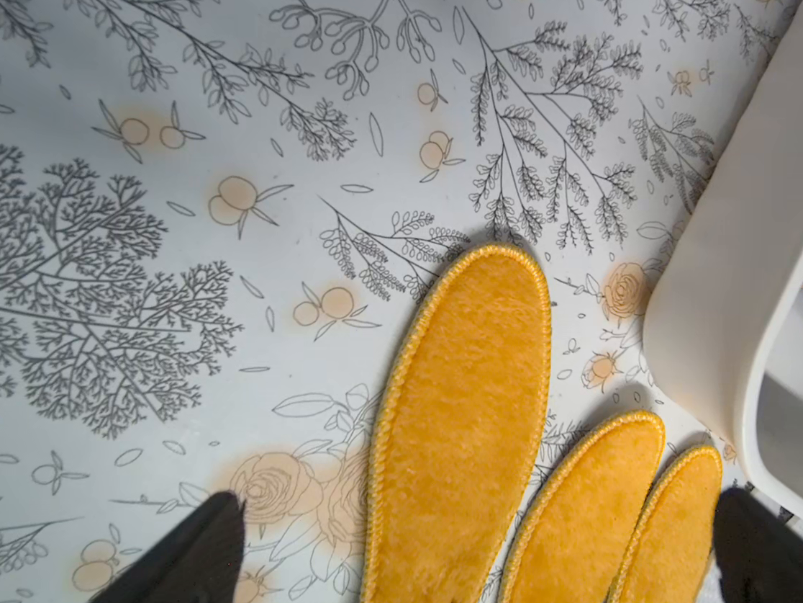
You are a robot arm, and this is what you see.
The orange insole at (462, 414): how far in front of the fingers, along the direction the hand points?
8.5 centimeters
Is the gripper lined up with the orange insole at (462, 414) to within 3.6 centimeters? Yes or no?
No
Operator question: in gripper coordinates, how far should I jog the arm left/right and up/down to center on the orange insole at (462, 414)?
Left 0.4 centimeters, down 6.3 centimeters
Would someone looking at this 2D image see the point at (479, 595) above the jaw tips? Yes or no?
No
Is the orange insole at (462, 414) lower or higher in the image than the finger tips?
Higher
